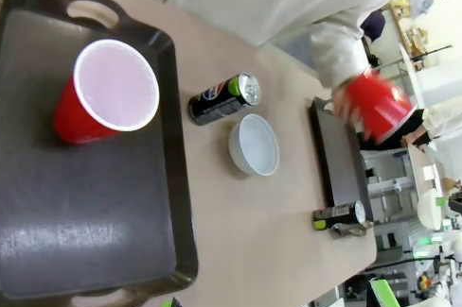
> Does a 3 centimeters opening suffice to grasp the dark can at column 236, row 94 across its width?
no
> How far away from the viewer does the tray at column 91, row 218 sit?
36.5 centimeters
> Guess how far the red cup at column 110, row 97 is from the lens.
36.6 centimeters
> Which of the two, the small white bowl at column 253, row 142 or the dark can at column 236, row 94, is further from the camera?
the small white bowl
